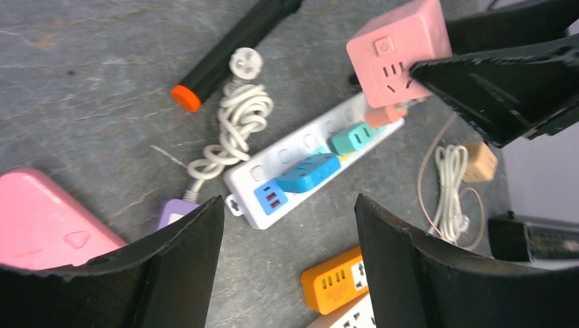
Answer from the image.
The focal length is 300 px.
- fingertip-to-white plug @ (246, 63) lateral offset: left: 5 cm
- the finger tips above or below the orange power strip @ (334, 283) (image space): above
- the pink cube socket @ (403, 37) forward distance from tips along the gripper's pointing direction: 12 cm
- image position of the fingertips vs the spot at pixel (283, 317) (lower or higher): higher
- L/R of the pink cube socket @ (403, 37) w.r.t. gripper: right
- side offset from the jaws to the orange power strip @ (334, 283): right: 5 cm
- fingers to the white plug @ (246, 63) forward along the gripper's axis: 22 cm
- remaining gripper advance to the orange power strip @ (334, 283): 4 cm
